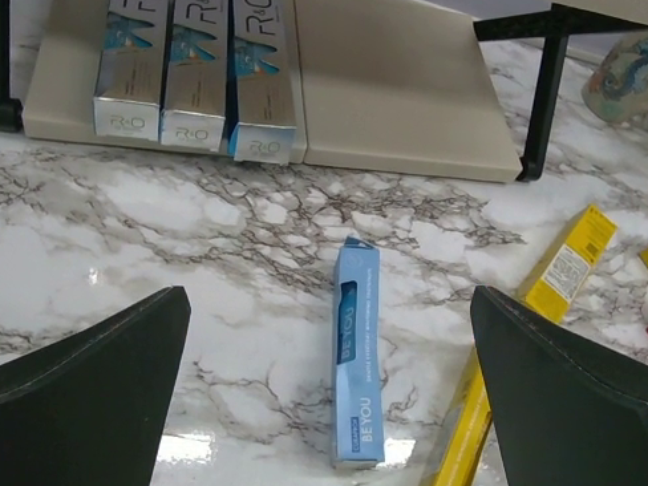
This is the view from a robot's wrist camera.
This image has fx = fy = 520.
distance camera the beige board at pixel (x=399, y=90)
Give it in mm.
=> 548
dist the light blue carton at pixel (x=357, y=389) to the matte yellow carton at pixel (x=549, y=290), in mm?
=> 209
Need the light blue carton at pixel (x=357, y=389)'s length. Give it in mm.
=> 168
